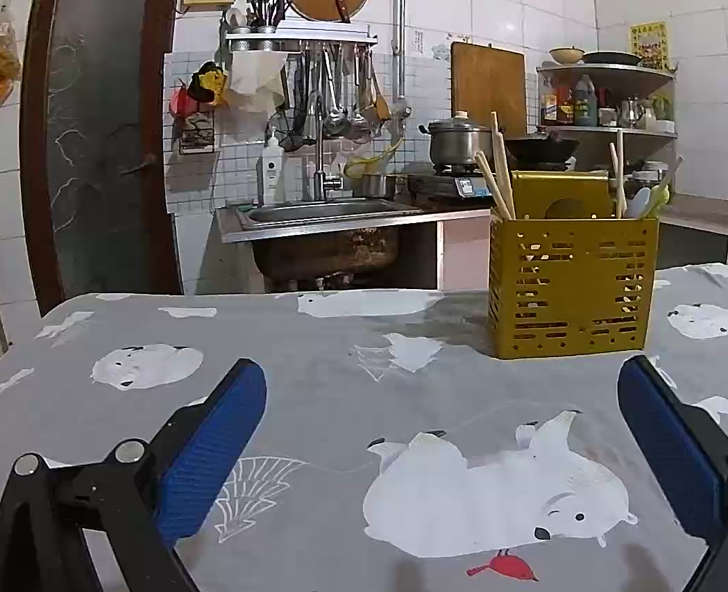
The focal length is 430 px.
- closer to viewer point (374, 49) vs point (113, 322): point (113, 322)
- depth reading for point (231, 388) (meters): 0.10
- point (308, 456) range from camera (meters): 0.26
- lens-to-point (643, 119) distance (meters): 1.60
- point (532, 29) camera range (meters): 1.75
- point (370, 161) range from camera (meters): 1.61
